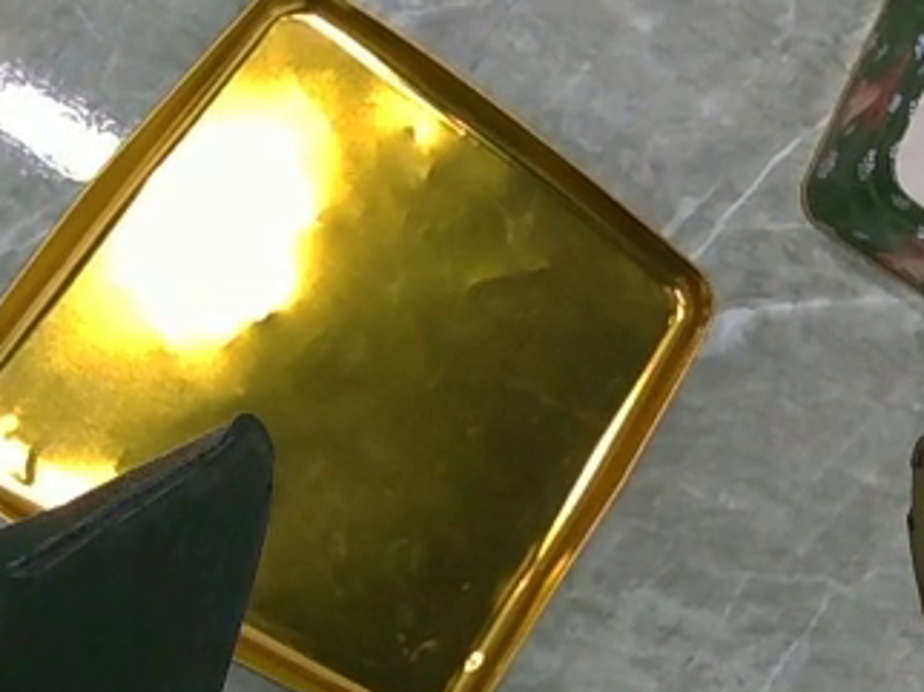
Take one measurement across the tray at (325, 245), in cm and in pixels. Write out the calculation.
Physical span ≈ 18.3 cm
Edge pixels: (80, 199), (598, 519)
Span in pixels = √((598 − 80)² + (519 − 199)²) = 609 px
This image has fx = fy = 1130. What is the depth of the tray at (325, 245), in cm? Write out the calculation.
Distance from the camera = focal length × physical span / span in pixels = 1130 × 18.3 / 609 = 34.0 cm
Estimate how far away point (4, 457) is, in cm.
30.7
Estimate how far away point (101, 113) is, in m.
0.323
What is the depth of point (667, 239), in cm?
37.9
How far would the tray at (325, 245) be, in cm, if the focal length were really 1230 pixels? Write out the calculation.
Distance from the camera = focal length × physical span / span in pixels = 1230 × 18.3 / 609 = 37.0 cm
